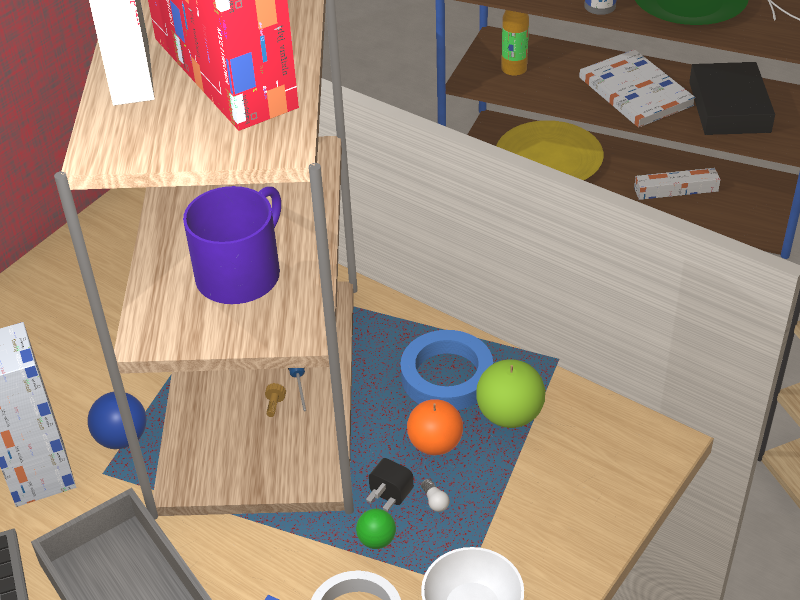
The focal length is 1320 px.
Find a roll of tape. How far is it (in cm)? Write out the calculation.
Position in the image: (444, 346)
Endpoints: (401, 361), (481, 373)
Size in pixels = √((481 − 401)² + (373 − 361)²) = 81 px
Real size ≈ 9.8 cm
Depth = focal length × real size / size in pixels = 1320 × 9.8 / 81 = 159.7 cm
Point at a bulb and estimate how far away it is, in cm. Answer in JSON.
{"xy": [435, 496], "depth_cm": 143.8}
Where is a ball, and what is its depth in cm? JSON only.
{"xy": [111, 423], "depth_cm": 148.5}
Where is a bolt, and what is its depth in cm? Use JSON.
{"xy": [274, 397], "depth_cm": 153.6}
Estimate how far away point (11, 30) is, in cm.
160.6
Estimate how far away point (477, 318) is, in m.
1.906
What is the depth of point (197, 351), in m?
1.292
